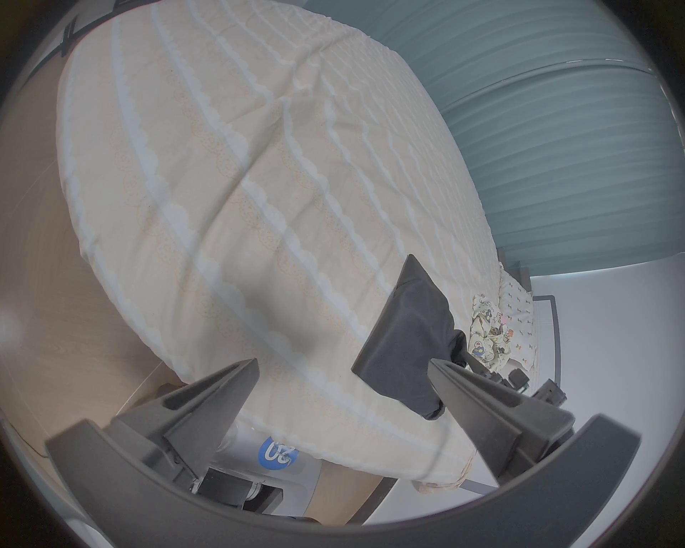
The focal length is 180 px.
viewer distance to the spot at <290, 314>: 164 mm
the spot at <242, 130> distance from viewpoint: 128 mm
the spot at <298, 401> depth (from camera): 158 mm
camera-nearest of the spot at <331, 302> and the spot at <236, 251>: the spot at <236, 251>
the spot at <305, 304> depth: 175 mm
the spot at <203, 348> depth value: 117 mm
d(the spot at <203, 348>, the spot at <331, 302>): 128 mm
